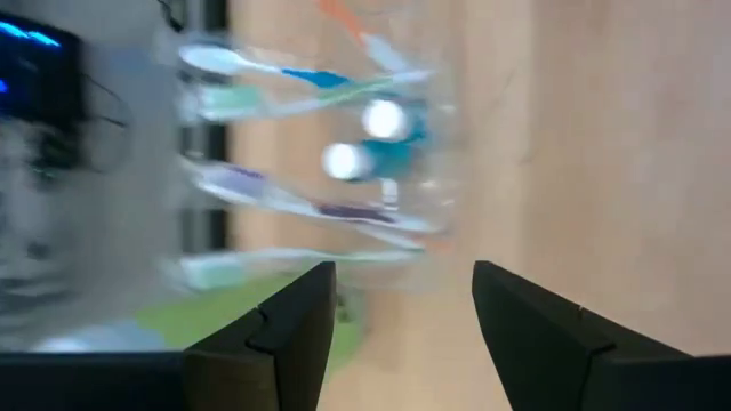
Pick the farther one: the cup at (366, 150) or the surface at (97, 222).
Between the cup at (366, 150) and the surface at (97, 222), the greater distance from the camera belongs to the surface at (97, 222).

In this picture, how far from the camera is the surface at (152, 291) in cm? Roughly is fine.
The depth at the surface at (152, 291) is 183 centimetres.

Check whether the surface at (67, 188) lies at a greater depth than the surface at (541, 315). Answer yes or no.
Yes

